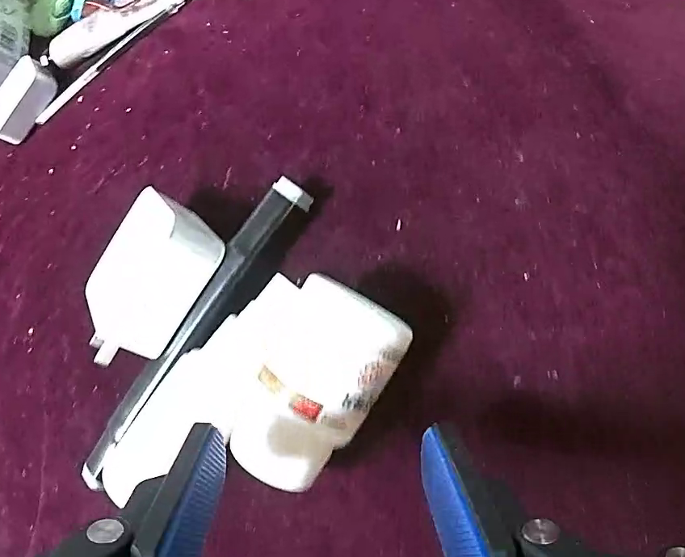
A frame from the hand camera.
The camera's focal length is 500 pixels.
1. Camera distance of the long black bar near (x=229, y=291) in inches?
6.4 inches
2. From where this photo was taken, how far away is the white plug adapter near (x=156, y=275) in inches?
6.1 inches
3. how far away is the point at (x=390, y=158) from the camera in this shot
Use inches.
6.5 inches
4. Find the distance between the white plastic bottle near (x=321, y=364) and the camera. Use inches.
5.0 inches
